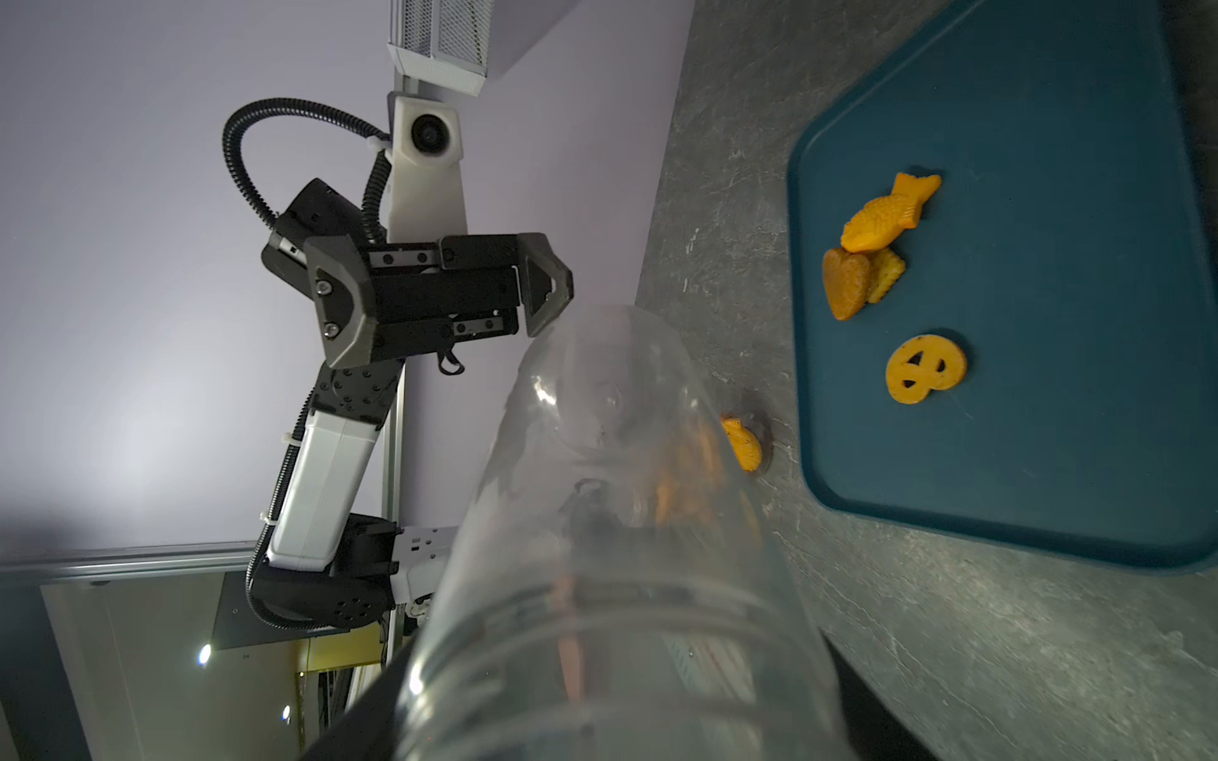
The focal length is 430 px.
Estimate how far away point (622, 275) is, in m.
0.737
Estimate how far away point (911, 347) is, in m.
0.281
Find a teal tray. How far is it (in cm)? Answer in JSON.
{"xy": [1063, 455], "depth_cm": 21.3}
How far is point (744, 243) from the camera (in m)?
0.470
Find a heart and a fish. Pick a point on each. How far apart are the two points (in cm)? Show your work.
Heart: at (844, 267), depth ≈ 31.2 cm
Fish: at (890, 215), depth ≈ 28.9 cm
Difference across the image ≈ 3.4 cm
Depth difference = 31.2 − 28.9 = 2.3 cm
Distance = √(difference across the image² + depth difference²) = √(3.4² + 2.3²) = 4.1 cm
